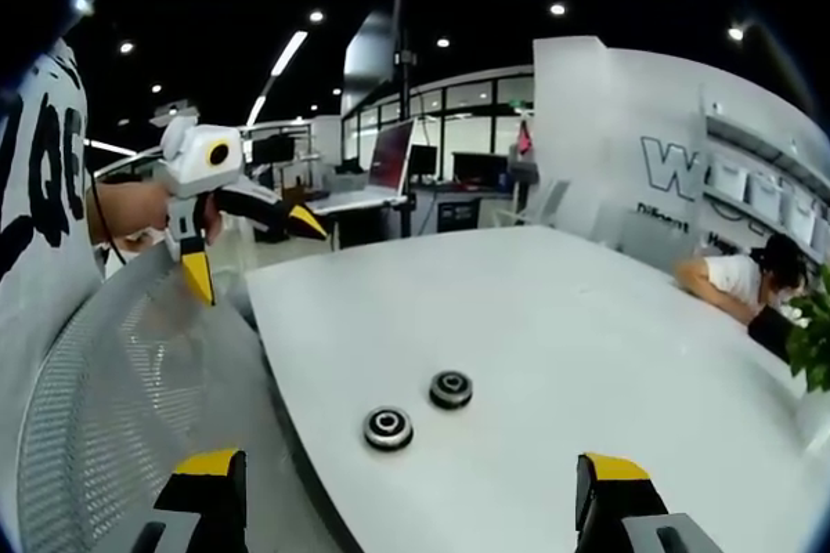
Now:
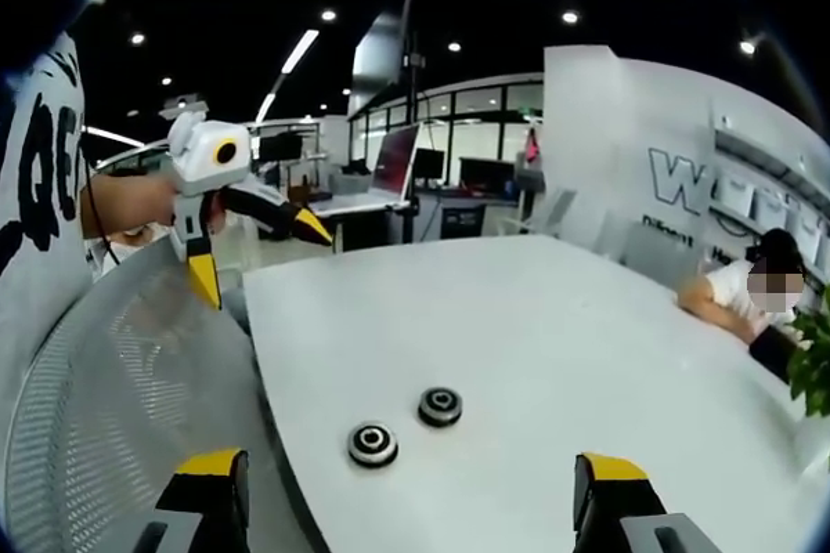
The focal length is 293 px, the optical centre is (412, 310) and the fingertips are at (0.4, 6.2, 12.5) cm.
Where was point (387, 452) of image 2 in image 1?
[402, 436]
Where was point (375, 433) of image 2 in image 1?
[390, 417]
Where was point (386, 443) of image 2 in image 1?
[401, 426]
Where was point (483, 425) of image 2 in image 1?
[492, 407]
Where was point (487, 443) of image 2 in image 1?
[495, 425]
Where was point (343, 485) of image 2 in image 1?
[361, 470]
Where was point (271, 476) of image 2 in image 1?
[286, 469]
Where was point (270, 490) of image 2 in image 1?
[284, 483]
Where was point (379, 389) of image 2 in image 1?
[386, 378]
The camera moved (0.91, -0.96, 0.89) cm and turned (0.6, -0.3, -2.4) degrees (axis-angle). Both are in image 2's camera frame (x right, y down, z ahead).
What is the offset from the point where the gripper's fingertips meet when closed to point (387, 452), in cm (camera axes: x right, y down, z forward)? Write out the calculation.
In image 1: (402, 436)
Lens distortion: too large to triangulate
Depth by eye ≈ 22.2 cm
Right of the camera ≈ -2.1 cm
Down from the camera ≈ 11.8 cm
Offset = (right, down, depth) − fingertips = (-2.1, 11.8, 22.2) − (0.4, 6.2, 12.5) = (-2.5, 5.6, 9.7) cm
Between the fingers? no
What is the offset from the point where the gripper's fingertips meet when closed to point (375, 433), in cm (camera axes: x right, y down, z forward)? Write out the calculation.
In image 1: (390, 417)
Lens distortion: too large to triangulate
Depth by eye ≈ 23.5 cm
Right of the camera ≈ -3.1 cm
Down from the camera ≈ 10.5 cm
Offset = (right, down, depth) − fingertips = (-3.1, 10.5, 23.5) − (0.4, 6.2, 12.5) = (-3.5, 4.3, 11.0) cm
Between the fingers? no
